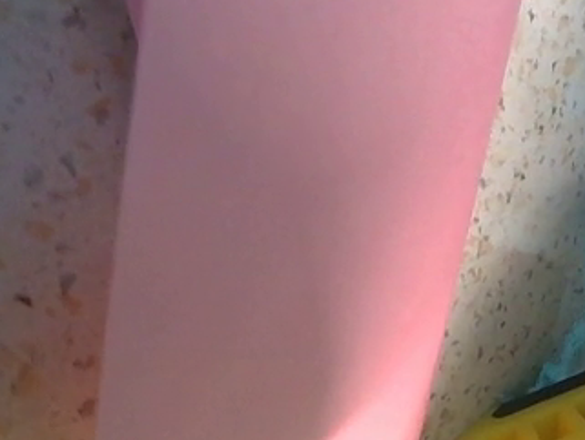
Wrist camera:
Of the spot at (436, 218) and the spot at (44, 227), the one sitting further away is the spot at (436, 218).
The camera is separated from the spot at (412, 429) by 14.4 centimetres.
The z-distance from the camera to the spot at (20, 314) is 8.4 centimetres.
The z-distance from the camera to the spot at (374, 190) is 10.6 centimetres.
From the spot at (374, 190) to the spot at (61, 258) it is 4.6 centimetres.
